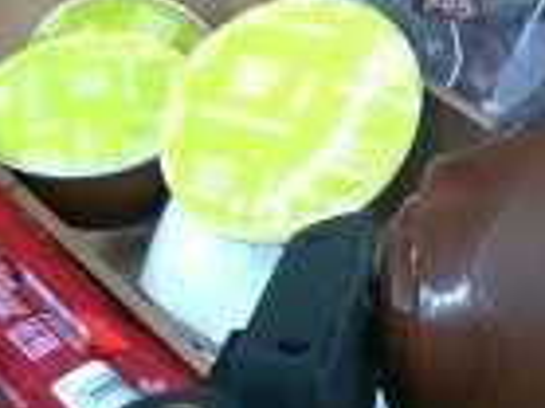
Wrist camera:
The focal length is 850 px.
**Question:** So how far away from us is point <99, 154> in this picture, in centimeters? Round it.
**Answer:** 20 cm

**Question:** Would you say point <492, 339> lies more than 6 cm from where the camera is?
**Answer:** Yes

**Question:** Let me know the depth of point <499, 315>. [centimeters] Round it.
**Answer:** 8 cm

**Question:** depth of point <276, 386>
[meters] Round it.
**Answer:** 0.08 m

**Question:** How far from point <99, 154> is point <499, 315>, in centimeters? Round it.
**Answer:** 14 cm

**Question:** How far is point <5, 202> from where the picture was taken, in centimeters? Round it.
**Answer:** 20 cm

